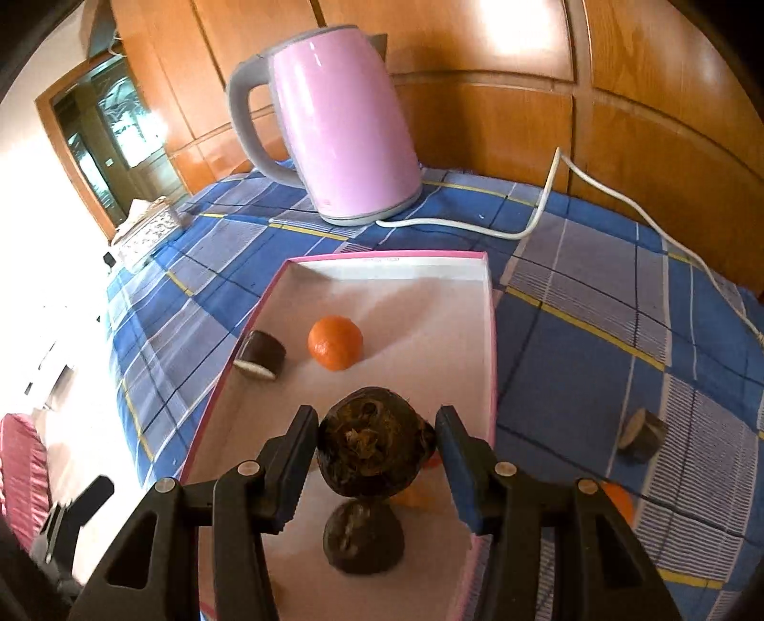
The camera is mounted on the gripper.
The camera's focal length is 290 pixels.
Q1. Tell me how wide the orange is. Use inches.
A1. 1.5in

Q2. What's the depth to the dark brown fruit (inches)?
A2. The camera is 4.0in from the dark brown fruit.

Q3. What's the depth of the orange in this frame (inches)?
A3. Somewhere near 7.4in.

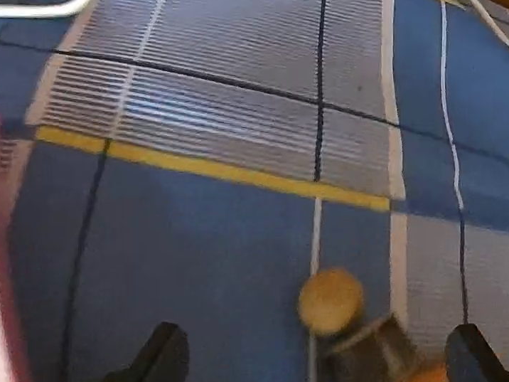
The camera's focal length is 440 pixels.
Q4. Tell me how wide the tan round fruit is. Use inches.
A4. 0.9in

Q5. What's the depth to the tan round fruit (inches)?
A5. The camera is 6.1in from the tan round fruit.

